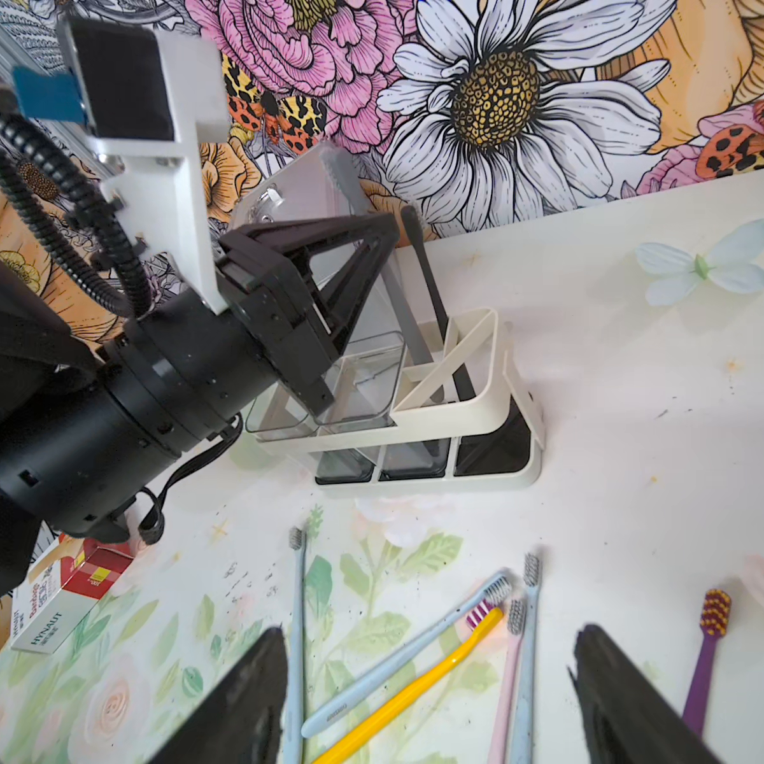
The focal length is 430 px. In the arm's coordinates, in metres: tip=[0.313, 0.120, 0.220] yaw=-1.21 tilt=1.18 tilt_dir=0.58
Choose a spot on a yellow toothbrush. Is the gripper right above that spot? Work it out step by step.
Yellow toothbrush: pixel (412, 688)
Going straight down, the gripper lands at: (605, 718)
Offset right in the image ≈ -0.124 m
Offset up in the image ≈ 0.017 m
Image right, in the arm's axes = (cos(yaw), sin(yaw)) = (cos(-1.21), sin(-1.21)) = (0.353, -0.936)
Image up, in the arm's axes = (-sin(yaw), cos(yaw)) = (0.936, 0.353)
Move = offset right × image right + offset up × image up = -0.124 × (0.353, -0.936) + 0.017 × (0.936, 0.353) = (-0.028, 0.122) m
Target = tip + move = (0.313, 0.120) + (-0.028, 0.122) = (0.285, 0.242) m
Distance to move = √((-0.028)² + 0.122²) = 0.125 m
Lined up (within 0.02 m)? 0.125 ≥ 0.02, so no
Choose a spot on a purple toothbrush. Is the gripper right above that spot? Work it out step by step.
Purple toothbrush: pixel (701, 667)
Going straight down, the gripper lands at: (605, 718)
Offset right in the image ≈ 0.057 m
Offset up in the image ≈ 0.020 m
Image right, in the arm's axes = (cos(yaw), sin(yaw)) = (cos(-1.21), sin(-1.21)) = (0.353, -0.936)
Image up, in the arm's axes = (-sin(yaw), cos(yaw)) = (0.936, 0.353)
Move = offset right × image right + offset up × image up = 0.057 × (0.353, -0.936) + 0.020 × (0.936, 0.353) = (0.039, -0.046) m
Target = tip + move = (0.313, 0.120) + (0.039, -0.046) = (0.352, 0.074) m
Distance to move = √(0.039² + (-0.046)²) = 0.060 m
Lined up (within 0.02 m)? 0.060 ≥ 0.02, so no
